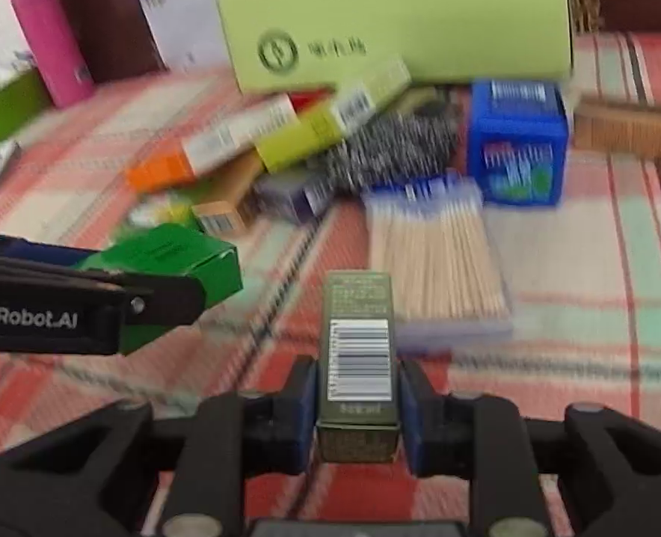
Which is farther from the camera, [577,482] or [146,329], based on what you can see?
[146,329]

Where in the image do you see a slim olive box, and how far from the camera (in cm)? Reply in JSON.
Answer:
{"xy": [358, 342], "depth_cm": 14.0}

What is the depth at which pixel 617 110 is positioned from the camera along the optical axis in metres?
0.303

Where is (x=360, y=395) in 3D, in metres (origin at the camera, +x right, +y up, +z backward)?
(0.007, -0.029, -0.127)

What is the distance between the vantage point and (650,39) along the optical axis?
0.418 m

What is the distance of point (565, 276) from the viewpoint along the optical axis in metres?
0.252

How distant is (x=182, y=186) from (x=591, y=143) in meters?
0.270

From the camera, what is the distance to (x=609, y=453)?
0.072 m

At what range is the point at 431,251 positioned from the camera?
248 mm

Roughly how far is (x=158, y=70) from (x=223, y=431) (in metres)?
0.685

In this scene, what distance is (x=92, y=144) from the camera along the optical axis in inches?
20.36

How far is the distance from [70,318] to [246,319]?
0.154 meters

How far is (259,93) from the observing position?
50.0 cm

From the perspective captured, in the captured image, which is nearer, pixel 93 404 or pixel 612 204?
pixel 93 404

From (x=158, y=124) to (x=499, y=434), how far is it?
492mm

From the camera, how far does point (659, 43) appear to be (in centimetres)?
40.5

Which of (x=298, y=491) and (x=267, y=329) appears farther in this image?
(x=267, y=329)

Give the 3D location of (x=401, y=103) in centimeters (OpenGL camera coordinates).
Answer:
(4.9, 11.4, -37.2)
